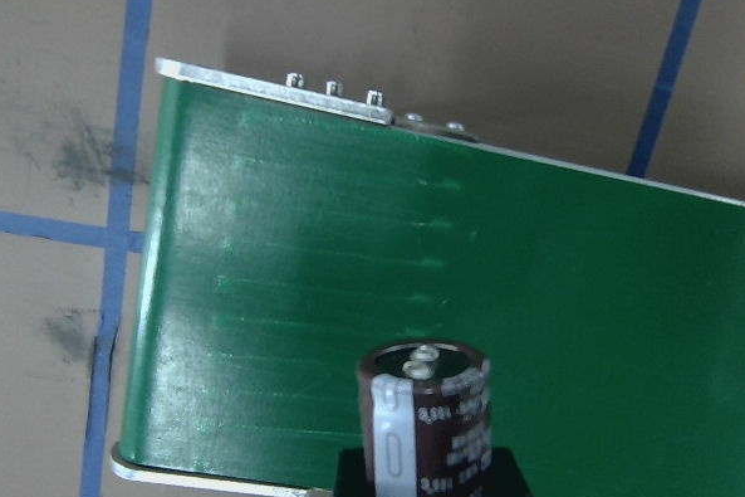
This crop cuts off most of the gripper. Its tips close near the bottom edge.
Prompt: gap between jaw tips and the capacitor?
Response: About 3.7 cm

